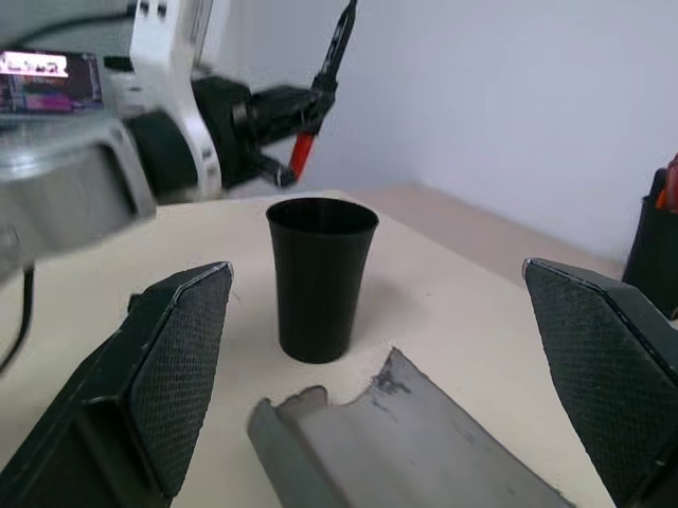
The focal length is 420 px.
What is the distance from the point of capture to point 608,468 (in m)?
0.069

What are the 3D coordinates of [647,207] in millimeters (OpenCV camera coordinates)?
(318, -46, 417)

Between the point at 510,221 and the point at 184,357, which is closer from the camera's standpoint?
the point at 184,357

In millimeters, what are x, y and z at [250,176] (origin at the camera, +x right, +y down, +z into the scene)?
(-47, -44, 237)

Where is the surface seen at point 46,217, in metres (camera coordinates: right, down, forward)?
(-0.119, -0.015, 0.171)

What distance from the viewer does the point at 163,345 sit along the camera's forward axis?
66 mm

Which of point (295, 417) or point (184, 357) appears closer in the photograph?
point (184, 357)

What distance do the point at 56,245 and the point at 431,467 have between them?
0.756 ft

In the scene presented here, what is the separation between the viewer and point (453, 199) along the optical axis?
76.1 centimetres

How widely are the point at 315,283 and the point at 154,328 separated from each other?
22.3 cm

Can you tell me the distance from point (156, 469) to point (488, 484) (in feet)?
0.713

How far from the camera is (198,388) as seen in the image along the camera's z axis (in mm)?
79

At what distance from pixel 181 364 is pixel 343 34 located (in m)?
0.236

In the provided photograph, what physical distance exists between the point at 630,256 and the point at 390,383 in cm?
32.7

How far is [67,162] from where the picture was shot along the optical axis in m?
0.168

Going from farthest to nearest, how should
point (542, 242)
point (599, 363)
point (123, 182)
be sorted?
point (542, 242)
point (123, 182)
point (599, 363)

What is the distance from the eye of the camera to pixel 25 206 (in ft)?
0.546

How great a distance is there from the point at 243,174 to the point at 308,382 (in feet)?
0.523

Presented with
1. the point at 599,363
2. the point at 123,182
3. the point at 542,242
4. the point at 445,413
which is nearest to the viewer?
the point at 599,363

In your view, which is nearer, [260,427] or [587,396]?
[587,396]

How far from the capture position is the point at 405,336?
36.2 centimetres

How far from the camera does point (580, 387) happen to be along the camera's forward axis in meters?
0.078

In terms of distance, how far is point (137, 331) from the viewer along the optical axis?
0.066 metres
